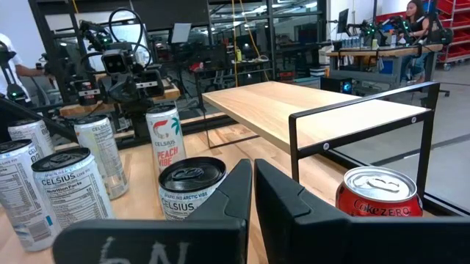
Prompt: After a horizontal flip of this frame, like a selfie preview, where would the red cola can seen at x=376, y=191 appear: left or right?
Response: left

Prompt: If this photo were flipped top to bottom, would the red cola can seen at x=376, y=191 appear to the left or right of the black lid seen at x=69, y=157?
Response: right

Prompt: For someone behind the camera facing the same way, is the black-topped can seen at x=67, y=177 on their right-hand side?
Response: no

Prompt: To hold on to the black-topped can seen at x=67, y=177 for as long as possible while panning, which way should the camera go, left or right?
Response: left

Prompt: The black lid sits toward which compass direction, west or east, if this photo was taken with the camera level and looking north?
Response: west

